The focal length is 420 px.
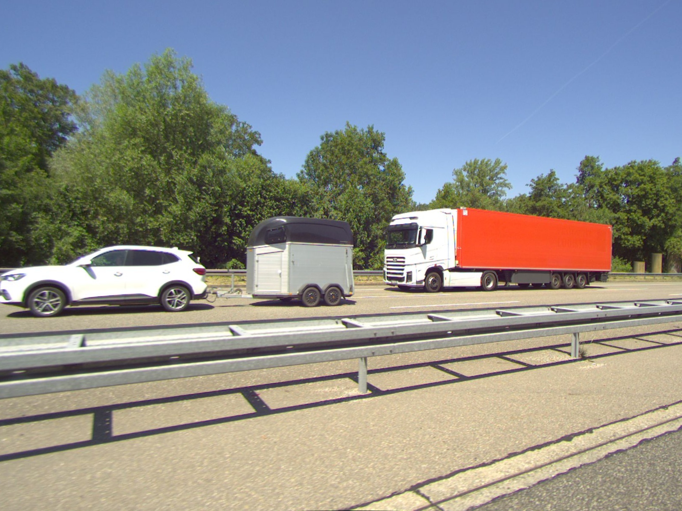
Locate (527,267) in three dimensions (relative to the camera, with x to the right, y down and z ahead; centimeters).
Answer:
(1065, 66, 2374)

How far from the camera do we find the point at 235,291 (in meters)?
11.7

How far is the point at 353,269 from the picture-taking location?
44.8 ft

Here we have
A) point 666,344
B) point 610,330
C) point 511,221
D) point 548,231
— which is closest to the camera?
point 666,344

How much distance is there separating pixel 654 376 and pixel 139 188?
23.2 metres

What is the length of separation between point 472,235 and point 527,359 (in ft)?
51.6

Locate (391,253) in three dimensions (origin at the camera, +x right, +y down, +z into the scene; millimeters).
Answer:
(1728, -54, 14386)

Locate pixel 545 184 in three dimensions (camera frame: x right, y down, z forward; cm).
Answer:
(2536, -842, 5136)

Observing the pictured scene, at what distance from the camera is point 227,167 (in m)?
23.8

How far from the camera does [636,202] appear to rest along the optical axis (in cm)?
4882

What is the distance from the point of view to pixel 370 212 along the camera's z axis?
2888cm

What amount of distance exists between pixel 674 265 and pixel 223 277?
57.2m

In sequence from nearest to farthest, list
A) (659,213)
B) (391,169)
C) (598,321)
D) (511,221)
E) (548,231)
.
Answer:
(598,321), (511,221), (548,231), (391,169), (659,213)

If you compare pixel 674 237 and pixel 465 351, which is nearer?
pixel 465 351

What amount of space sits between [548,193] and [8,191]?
2066 inches

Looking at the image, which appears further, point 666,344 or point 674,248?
point 674,248

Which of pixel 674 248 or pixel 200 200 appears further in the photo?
pixel 674 248

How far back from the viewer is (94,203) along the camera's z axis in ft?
73.5

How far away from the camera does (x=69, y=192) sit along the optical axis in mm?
22157

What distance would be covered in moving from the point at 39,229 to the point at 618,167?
196ft

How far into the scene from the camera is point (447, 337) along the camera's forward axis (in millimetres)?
4819

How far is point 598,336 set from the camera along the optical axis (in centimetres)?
795

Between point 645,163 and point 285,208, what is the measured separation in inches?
1945
